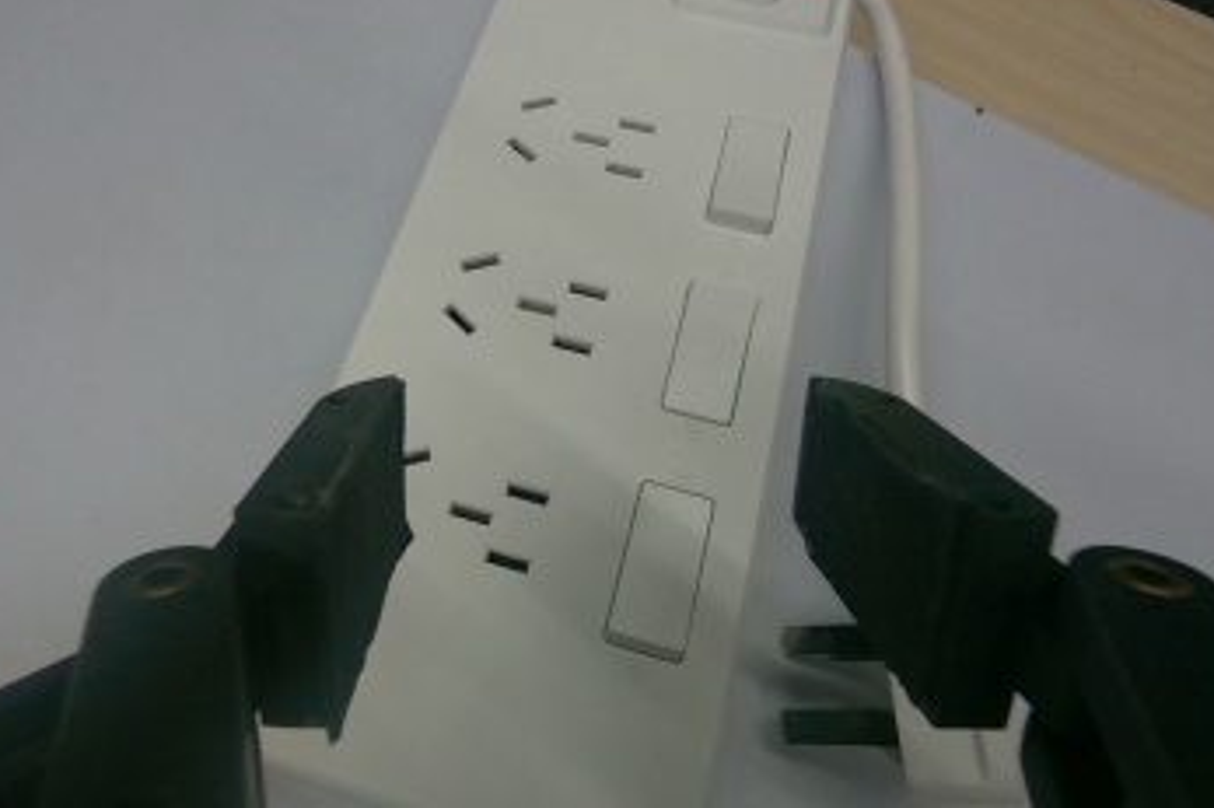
- Tell me how wide the white rocker switch is. (Unit: cm) Answer in JSON.
- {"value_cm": 1.3}
- Determine the length of the white rocker switch. (Unit: cm) Answer in JSON.
- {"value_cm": 2.8}
- What's the depth to the white rocker switch in cm? Answer in JSON.
- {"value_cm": 13.1}
